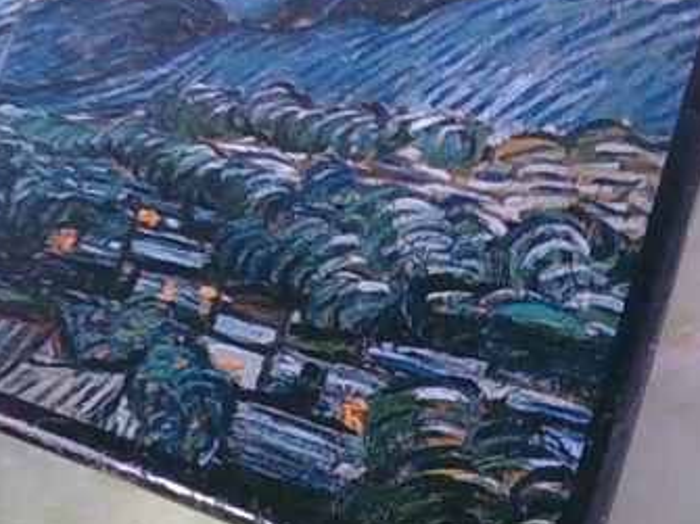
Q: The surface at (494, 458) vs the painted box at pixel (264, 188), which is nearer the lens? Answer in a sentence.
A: Looking at the surface at (494, 458) and the painted box at pixel (264, 188), what sits nearer the lens is the surface at (494, 458).
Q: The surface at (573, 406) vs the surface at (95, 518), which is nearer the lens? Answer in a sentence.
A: Looking at the surface at (573, 406) and the surface at (95, 518), what sits nearer the lens is the surface at (573, 406).
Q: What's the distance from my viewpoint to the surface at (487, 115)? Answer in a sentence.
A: As far as I can tell, the surface at (487, 115) is 105 mm from the camera.
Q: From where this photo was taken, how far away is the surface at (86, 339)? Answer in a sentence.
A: Looking through the camera, the surface at (86, 339) is about 107 mm away.
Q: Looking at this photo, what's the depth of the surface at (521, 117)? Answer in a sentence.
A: As far as I can tell, the surface at (521, 117) is 104 mm from the camera.
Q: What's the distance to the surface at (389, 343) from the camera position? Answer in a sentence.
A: The photo places the surface at (389, 343) at a depth of 96 mm.
